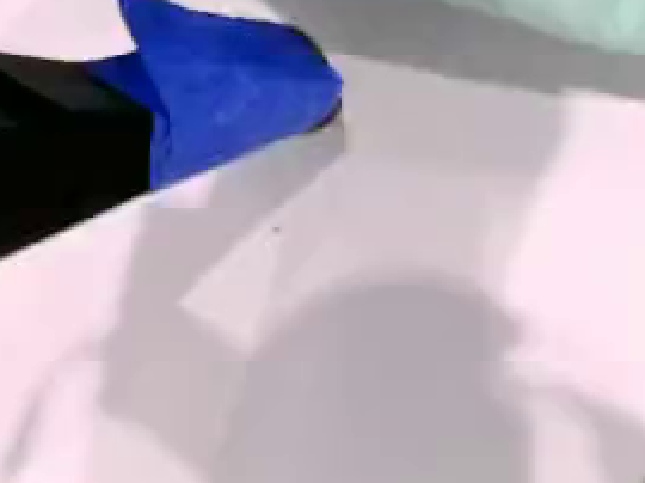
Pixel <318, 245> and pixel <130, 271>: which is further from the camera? pixel <130, 271>
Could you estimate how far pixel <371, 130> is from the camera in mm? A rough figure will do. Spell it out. one hundred twenty-seven millimetres
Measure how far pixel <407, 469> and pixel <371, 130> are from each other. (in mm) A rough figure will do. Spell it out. forty-four millimetres
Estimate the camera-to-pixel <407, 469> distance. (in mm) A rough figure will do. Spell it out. one hundred seventeen millimetres
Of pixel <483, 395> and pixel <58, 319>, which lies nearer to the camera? pixel <483, 395>
